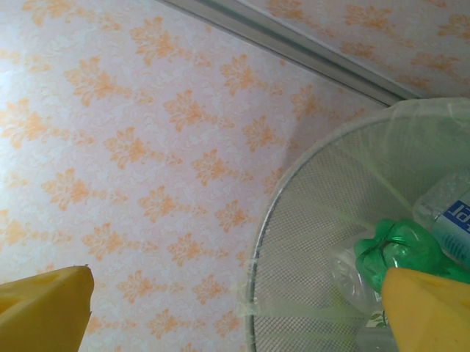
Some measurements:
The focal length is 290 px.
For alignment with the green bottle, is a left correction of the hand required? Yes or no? No
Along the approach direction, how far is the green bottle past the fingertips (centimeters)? 10
